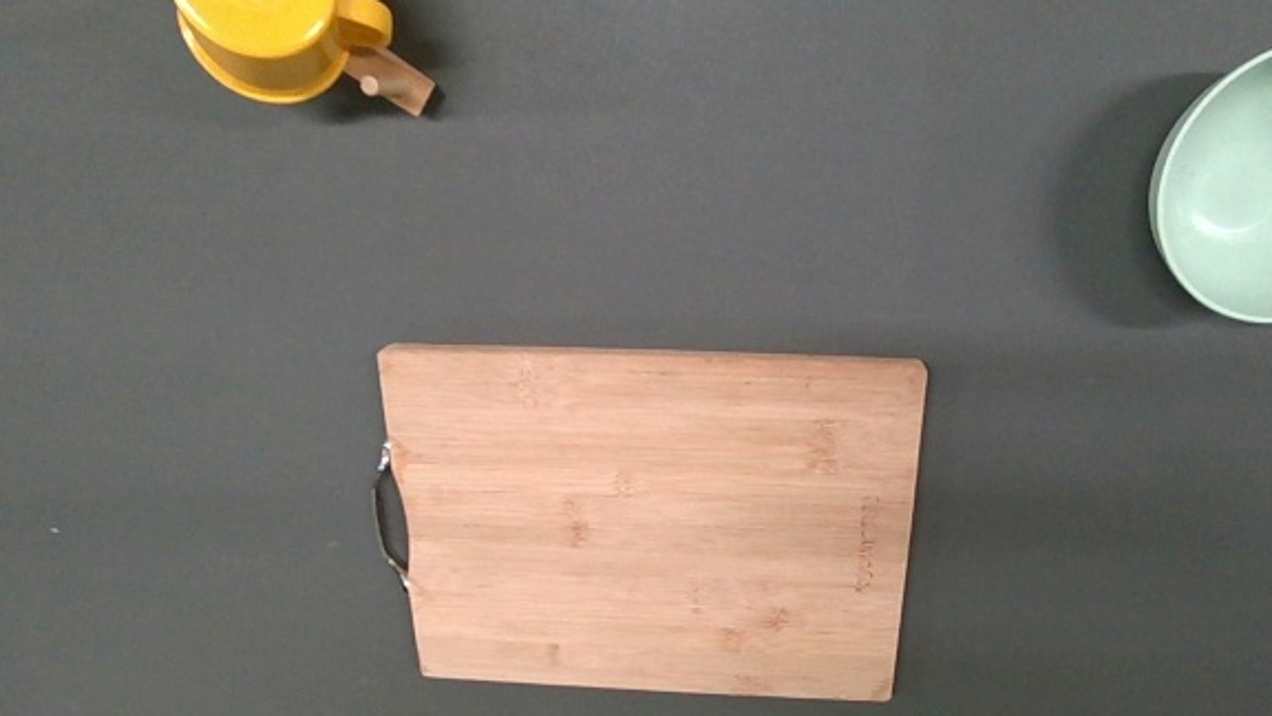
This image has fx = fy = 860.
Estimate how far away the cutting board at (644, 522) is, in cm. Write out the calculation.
True size ≈ 32.8 cm
Opposite edges: (404, 515), (912, 530)
Apparent size = √((912 − 404)² + (530 − 515)²) = 508 px
Depth = focal length × true size / apparent size = 860 × 32.8 / 508 = 55.5 cm
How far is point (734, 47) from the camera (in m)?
0.458
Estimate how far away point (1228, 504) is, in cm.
52.9
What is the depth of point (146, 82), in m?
0.485
